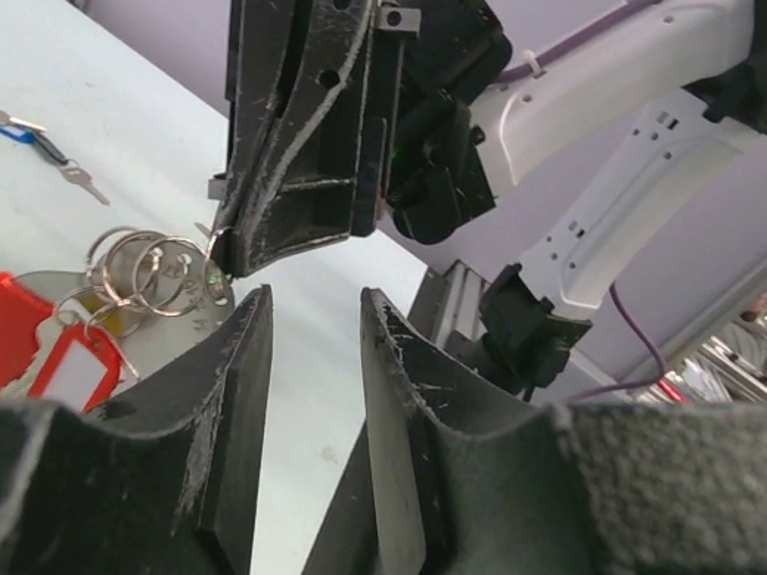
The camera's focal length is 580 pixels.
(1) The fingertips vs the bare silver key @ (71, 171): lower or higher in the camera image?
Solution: lower
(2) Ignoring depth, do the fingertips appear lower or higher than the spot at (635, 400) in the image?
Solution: higher
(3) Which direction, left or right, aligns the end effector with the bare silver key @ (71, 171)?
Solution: left
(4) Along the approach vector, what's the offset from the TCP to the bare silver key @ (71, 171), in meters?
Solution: around 0.296m
